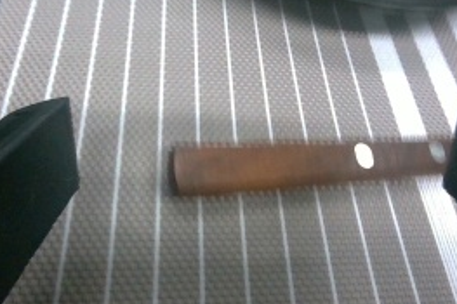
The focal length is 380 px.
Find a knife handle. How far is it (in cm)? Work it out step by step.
Location: (304, 164)
Endpoints: (310, 142), (311, 184)
Apparent size = √((311 − 310)² + (184 − 142)²) = 42 px
True size ≈ 1.3 cm
Depth = focal length × true size ÷ apparent size = 380 × 1.3 ÷ 42 = 11.8 cm
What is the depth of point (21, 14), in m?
0.144
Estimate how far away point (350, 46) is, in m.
0.160
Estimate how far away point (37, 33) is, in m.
0.140
